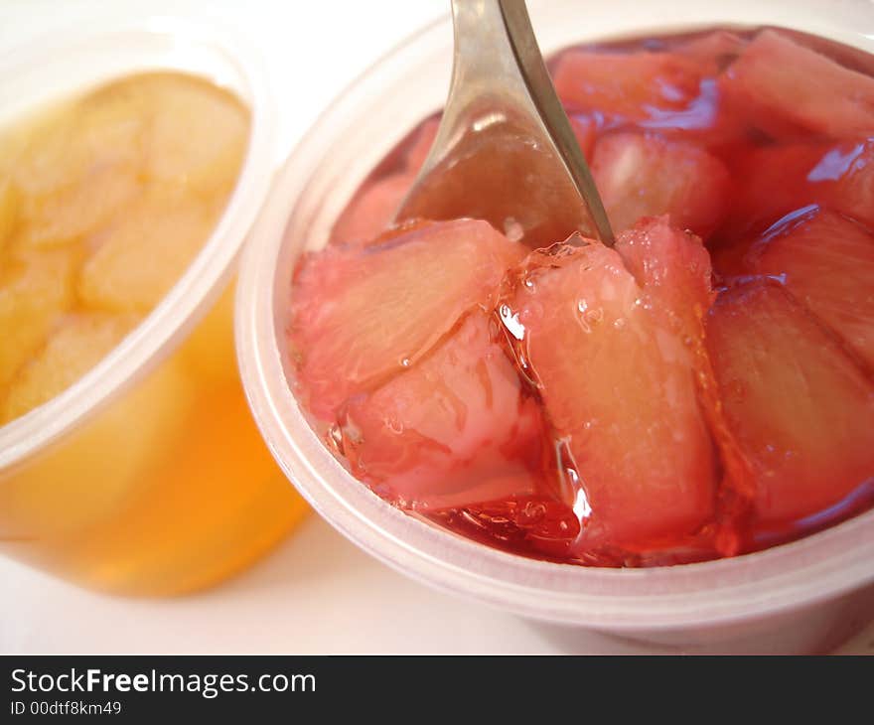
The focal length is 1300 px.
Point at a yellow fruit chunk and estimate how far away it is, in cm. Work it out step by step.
Location: (76, 171)
Edges: (21, 240), (128, 111)
Size in the image = sqrt((128 - 21)^2 + (240 - 111)^2) = 168 px
True size: about 2.0 cm
Distance from the camera = focal length * true size / size in the image = 1300 * 2.0 / 168 = 15.5 cm
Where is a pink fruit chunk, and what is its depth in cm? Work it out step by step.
Location: (614, 395)
Edges: (554, 246), (670, 535)
Size in the image = sqrt((670 - 554)^2 + (535 - 246)^2) = 311 px
True size: about 2.6 cm
Distance from the camera = focal length * true size / size in the image = 1300 * 2.6 / 311 = 10.9 cm
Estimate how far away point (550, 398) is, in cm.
11.3
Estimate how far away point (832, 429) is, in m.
0.107
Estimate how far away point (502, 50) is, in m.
0.123
